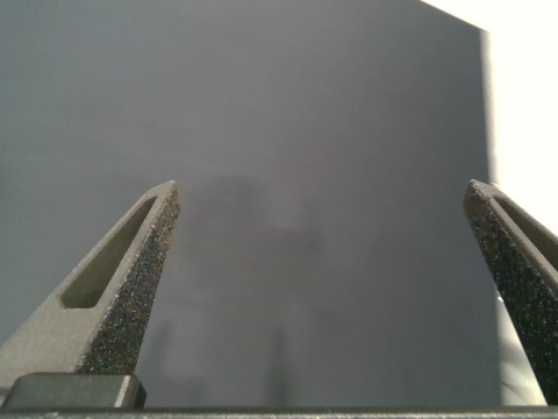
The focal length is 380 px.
Q1. camera to point x=235, y=390 distance pls
Use m.
A1. 0.315 m

Q2. distance camera point x=145, y=118
Use m.
A2. 0.386 m

Q3. Which is nearer to us in this shot, point x=395, y=174 or point x=272, y=220?
A3. Point x=272, y=220

Q4. Looking at this photo, is point x=229, y=319 farther from the camera than point x=338, y=171? True or false?
A4. False

Q5. Work out how far point x=33, y=23 is from the camera's viewpoint. Use m.
A5. 0.392 m

Q6. Measure point x=338, y=171 to point x=145, y=118, straight line. Use m.
A6. 0.213 m

